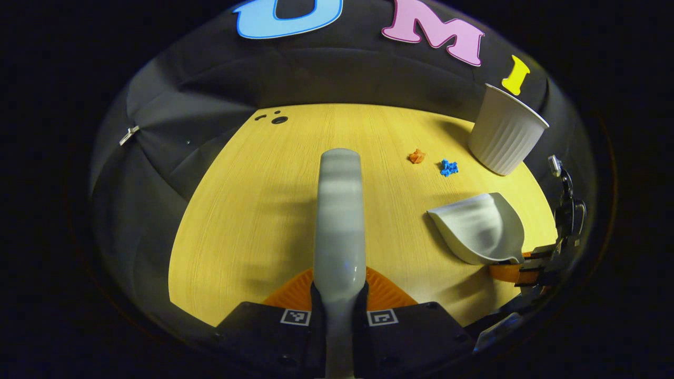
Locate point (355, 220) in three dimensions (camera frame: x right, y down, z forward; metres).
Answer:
(0.014, 0.023, 0.126)

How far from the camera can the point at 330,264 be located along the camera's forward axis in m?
0.108

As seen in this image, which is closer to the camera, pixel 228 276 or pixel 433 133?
pixel 228 276

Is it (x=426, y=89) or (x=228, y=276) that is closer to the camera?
(x=228, y=276)

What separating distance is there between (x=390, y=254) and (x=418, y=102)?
57.8 cm

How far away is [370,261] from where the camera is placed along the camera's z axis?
0.229 meters

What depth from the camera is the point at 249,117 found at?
557 mm

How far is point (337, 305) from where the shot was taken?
92 mm

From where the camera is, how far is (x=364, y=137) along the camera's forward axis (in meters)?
0.416

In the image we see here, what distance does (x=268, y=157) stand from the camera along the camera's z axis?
1.248 feet

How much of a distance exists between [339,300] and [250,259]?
19.5 centimetres

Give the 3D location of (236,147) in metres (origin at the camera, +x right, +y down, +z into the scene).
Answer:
(-0.296, -0.155, 0.417)

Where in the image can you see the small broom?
(339, 210)

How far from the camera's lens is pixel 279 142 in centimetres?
41.6

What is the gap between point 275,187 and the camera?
32.3cm

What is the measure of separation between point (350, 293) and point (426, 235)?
20.8 centimetres

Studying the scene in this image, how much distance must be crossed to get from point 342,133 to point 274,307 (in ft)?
1.457

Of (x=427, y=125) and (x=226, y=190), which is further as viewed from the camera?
(x=427, y=125)
